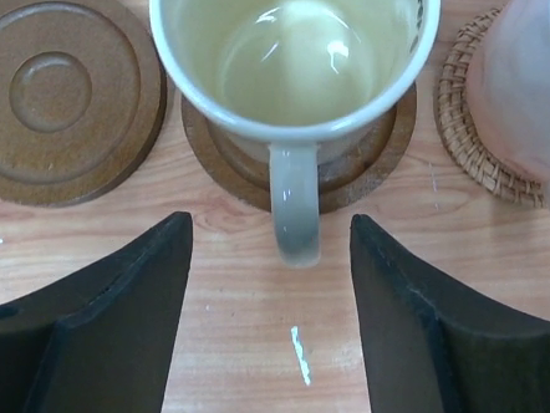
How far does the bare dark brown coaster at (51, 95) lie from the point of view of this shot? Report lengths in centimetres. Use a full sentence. In camera coordinates, the bare dark brown coaster at (51, 95) has a depth of 23.2 centimetres.
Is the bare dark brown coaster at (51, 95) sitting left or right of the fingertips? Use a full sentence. Measured against the claw, the bare dark brown coaster at (51, 95) lies left.
